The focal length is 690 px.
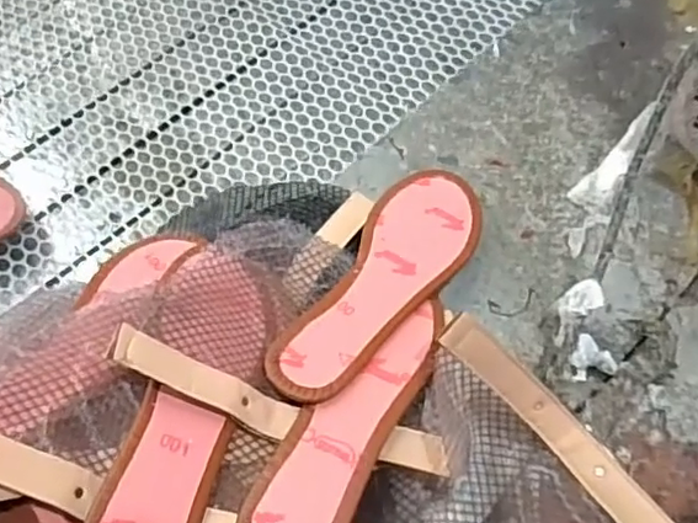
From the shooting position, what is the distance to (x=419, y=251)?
51.3cm

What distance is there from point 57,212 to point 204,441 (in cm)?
30.6

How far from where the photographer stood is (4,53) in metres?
0.68

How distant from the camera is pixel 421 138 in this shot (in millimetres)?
589

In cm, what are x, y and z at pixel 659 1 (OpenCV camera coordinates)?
(28.8, -24.6, 66.0)

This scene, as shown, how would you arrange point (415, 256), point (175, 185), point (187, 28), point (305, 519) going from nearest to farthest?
point (305, 519) < point (415, 256) < point (175, 185) < point (187, 28)

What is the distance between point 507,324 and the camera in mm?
521

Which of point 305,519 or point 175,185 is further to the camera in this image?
point 175,185

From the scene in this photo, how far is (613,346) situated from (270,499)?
27.1 centimetres

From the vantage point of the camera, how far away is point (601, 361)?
0.49m

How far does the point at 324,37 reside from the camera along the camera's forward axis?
2.253ft

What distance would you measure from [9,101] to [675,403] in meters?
0.62

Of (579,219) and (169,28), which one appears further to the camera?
(169,28)

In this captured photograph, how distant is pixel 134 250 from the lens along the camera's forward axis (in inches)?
19.47

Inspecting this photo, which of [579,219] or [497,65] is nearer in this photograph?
[579,219]

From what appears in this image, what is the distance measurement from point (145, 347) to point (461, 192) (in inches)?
10.81

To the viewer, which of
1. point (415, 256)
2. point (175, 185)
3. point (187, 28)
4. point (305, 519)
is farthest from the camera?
point (187, 28)

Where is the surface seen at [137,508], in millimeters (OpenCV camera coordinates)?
(-112, 128, 366)

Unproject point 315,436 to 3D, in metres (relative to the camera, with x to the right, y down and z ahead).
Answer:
(-0.021, 0.102, 0.419)

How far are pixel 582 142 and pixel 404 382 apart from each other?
280mm

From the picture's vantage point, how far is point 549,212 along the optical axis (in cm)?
55.8

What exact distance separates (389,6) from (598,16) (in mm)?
200

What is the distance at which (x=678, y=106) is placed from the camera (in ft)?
1.70
